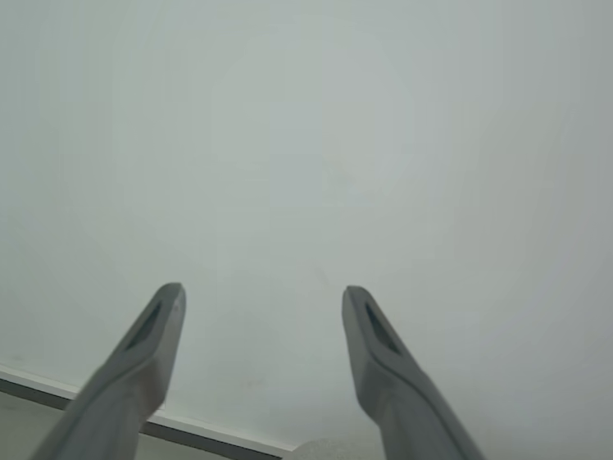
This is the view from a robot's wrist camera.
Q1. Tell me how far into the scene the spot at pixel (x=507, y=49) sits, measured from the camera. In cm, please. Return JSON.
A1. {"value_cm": 52.5}

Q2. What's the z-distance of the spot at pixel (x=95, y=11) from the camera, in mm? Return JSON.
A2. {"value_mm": 535}

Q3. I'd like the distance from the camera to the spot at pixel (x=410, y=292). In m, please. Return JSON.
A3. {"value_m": 0.632}

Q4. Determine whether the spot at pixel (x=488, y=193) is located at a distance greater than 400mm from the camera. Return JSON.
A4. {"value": true}

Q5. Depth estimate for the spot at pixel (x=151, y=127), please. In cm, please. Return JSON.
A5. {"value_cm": 57.8}

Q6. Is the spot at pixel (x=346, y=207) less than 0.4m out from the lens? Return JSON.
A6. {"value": false}

